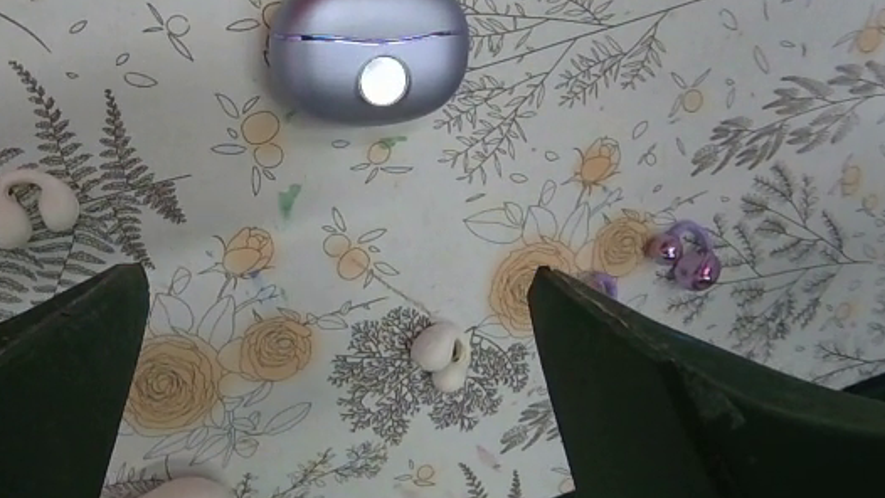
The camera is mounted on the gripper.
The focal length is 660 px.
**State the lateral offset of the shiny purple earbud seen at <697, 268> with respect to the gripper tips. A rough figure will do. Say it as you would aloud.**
Right by fifteen centimetres

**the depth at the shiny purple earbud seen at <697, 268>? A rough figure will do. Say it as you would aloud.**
Twenty-seven centimetres

